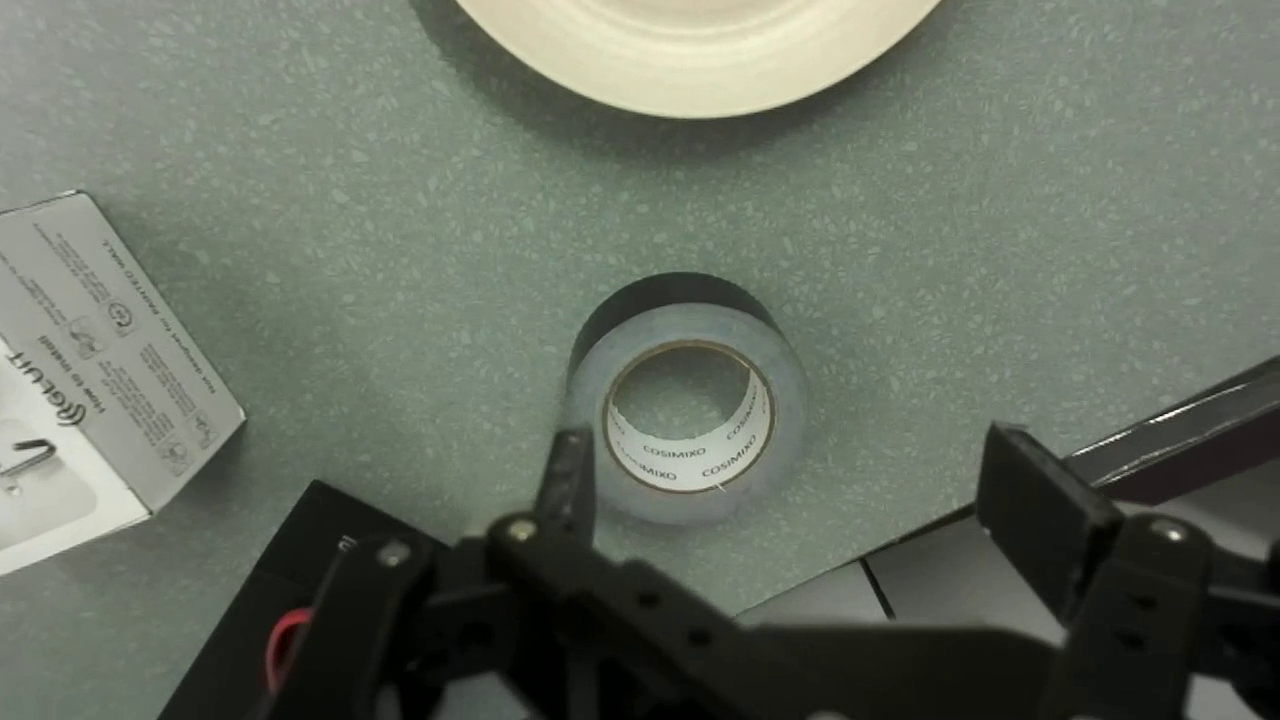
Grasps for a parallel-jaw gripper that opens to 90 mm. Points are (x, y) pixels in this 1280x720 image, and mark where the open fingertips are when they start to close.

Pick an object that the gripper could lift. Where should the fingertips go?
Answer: [[717, 393], [828, 363]]

